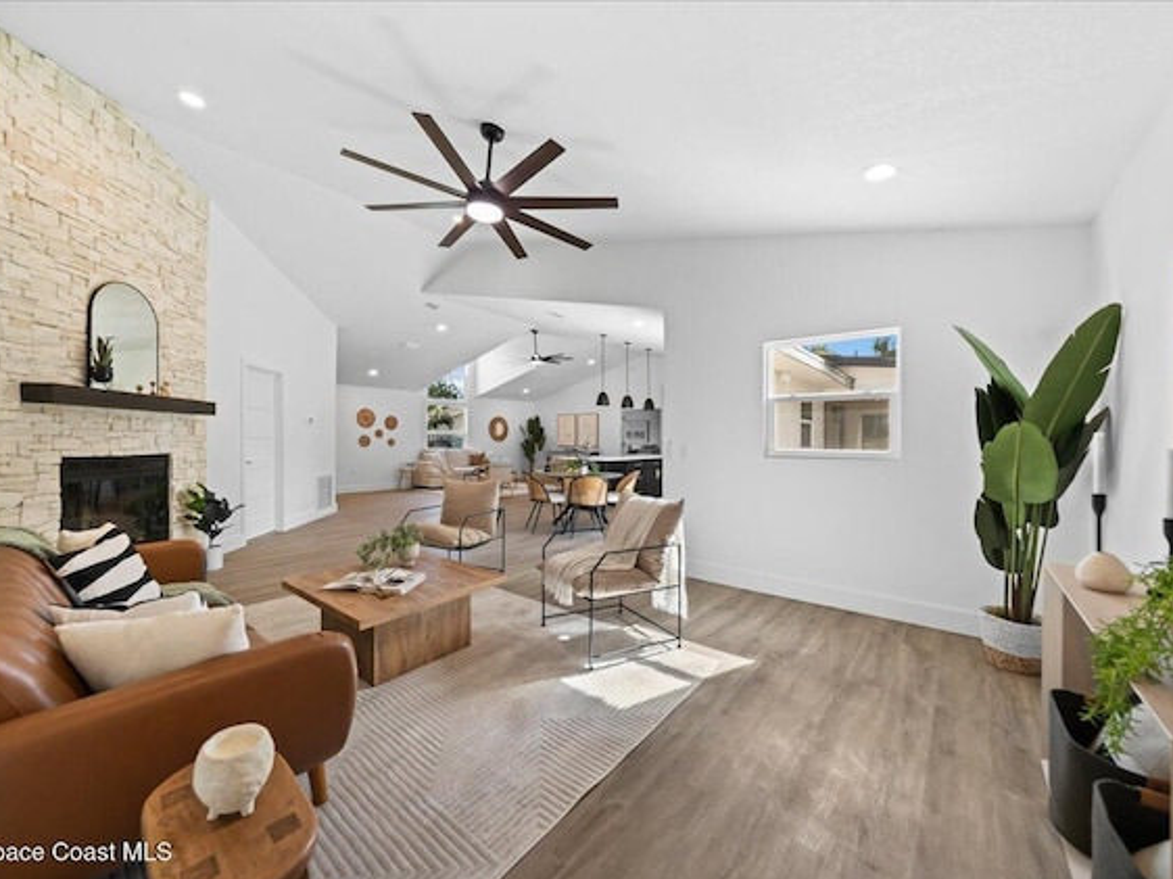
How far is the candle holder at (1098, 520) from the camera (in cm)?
250.8
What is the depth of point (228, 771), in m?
0.957
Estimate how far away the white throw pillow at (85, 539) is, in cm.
238.8
